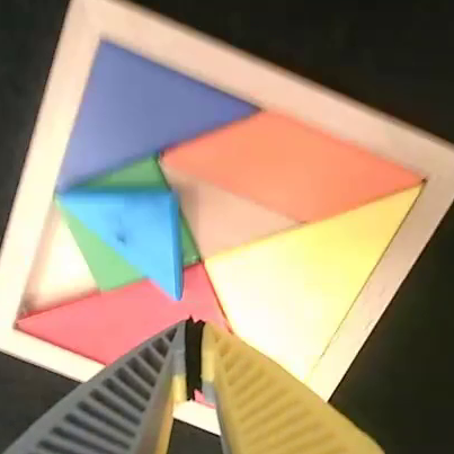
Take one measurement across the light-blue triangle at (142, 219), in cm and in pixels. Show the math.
True size ≈ 2.5 cm
Opposite edges: (117, 250), (168, 190)
Size in the image = √((168 − 117)² + (250 − 190)²) = 79 px
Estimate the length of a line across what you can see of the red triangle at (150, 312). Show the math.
True size ≈ 5.9 cm
Opposite edges: (53, 343), (214, 293)
Size in the image = √((214 − 53)² + (343 − 293)²) = 169 px
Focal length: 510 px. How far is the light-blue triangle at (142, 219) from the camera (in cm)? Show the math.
Distance from the camera = focal length × true size ÷ size in the image = 510 × 2.5 ÷ 79 = 16.1 cm
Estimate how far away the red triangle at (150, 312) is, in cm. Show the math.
Distance from the camera = focal length × true size ÷ size in the image = 510 × 5.9 ÷ 169 = 17.8 cm
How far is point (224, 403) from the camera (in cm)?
10.2
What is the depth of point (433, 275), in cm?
16.8
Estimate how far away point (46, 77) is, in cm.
15.8
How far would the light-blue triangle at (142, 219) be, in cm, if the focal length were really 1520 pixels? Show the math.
Distance from the camera = focal length × true size ÷ size in the image = 1520 × 2.5 ÷ 79 = 48.1 cm
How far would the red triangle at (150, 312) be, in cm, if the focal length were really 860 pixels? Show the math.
Distance from the camera = focal length × true size ÷ size in the image = 860 × 5.9 ÷ 169 = 30.0 cm
